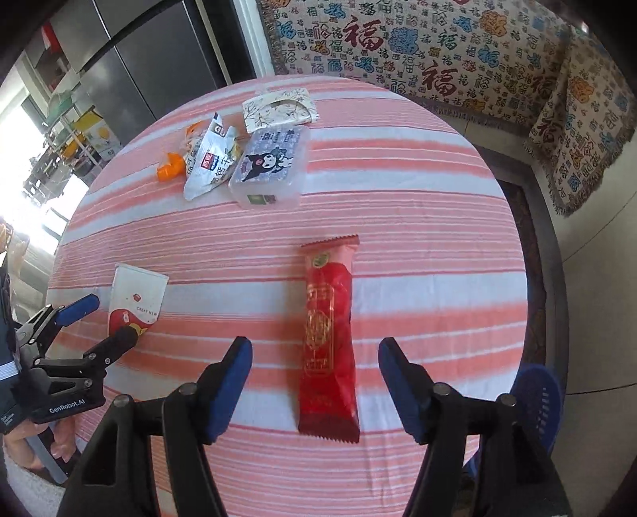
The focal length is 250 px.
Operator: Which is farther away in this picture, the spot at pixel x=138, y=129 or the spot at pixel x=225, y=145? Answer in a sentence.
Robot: Measured from the camera, the farther of the spot at pixel x=138, y=129 and the spot at pixel x=225, y=145 is the spot at pixel x=138, y=129.
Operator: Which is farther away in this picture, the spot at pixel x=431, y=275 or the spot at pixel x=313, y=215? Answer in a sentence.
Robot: Measured from the camera, the farther of the spot at pixel x=431, y=275 and the spot at pixel x=313, y=215 is the spot at pixel x=313, y=215.
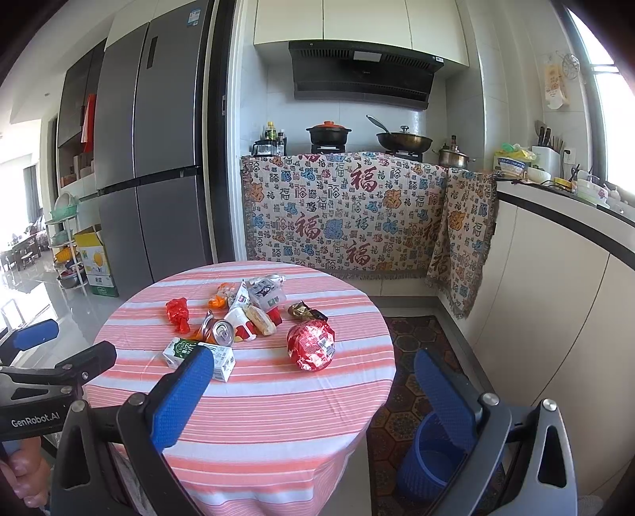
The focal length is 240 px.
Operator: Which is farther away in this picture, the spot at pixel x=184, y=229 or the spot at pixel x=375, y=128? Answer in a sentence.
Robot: Measured from the camera, the farther of the spot at pixel x=184, y=229 and the spot at pixel x=375, y=128 is the spot at pixel x=375, y=128.
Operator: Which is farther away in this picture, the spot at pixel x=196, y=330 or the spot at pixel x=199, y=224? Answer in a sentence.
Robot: Measured from the camera, the farther of the spot at pixel x=196, y=330 and the spot at pixel x=199, y=224 is the spot at pixel x=199, y=224.
